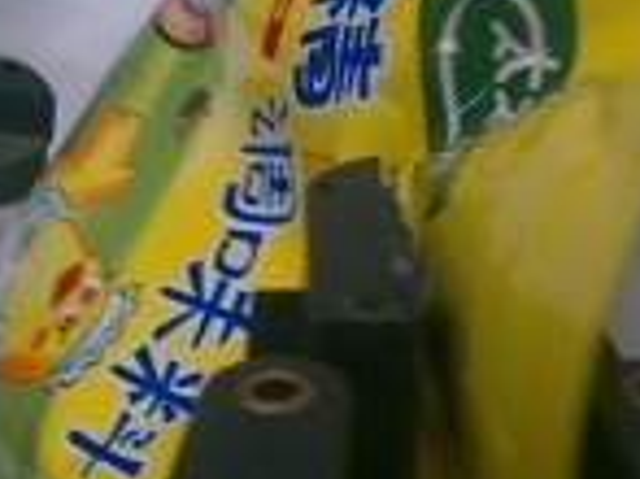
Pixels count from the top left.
Camera distance of the spot at (228, 420)?
Answer:
Looks like 2.7 in.
Can you tell me which is farther away, the spot at (41, 41) or the spot at (394, 341)?
Answer:
The spot at (41, 41) lies farther out.
Does the camera see the spot at (106, 10) at a greater distance than the spot at (28, 341)? Answer yes or no.
Answer:
yes
Please estimate how far the spot at (41, 41) lies from the spot at (394, 341).
Answer:
Roughly 9.1 in in a straight line.
how far away is the spot at (54, 41) from the camera in this shot
Answer:
That's 10.9 in.
What is the true 3D distance from the spot at (106, 10) to the spot at (23, 302)?
Answer:
Looks like 5.2 in.
If I'm looking through this camera, how far away is the spot at (23, 302)?
Answer:
Roughly 6.6 in.
Estimate how far the spot at (228, 420) lies from the spot at (54, 41) in the physical scene.
Answer:
Around 9.2 in.
